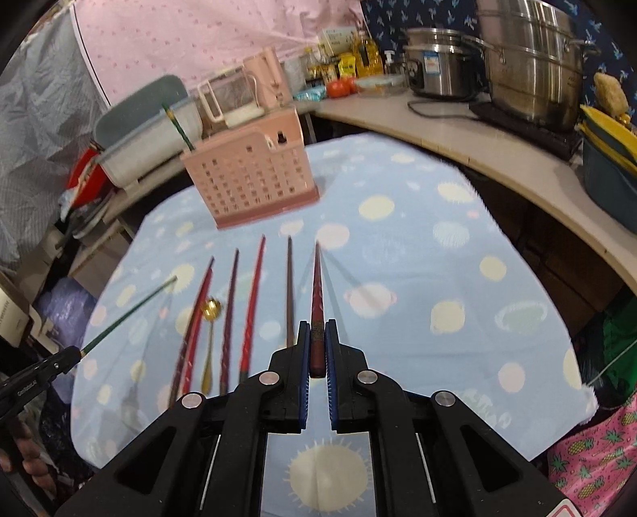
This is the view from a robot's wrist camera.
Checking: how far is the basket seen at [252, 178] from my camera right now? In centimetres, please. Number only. 36
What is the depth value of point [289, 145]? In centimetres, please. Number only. 33
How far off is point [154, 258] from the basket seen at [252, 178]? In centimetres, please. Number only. 26
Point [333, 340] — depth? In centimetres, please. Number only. 10
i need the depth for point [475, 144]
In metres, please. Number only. 0.39
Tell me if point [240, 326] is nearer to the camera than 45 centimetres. yes
